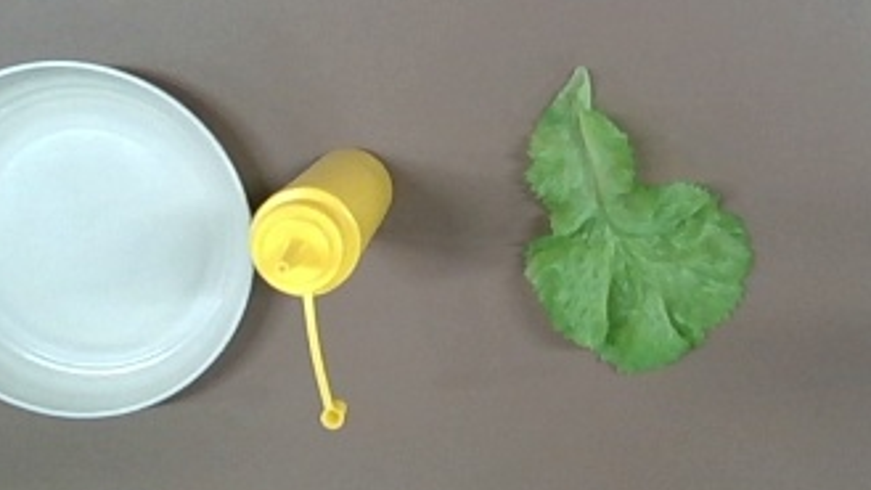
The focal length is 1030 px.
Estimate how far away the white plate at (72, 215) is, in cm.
57.6
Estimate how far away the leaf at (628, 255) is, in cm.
58.3
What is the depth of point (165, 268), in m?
0.577
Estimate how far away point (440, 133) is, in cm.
57.3
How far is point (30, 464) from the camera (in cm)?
60.1
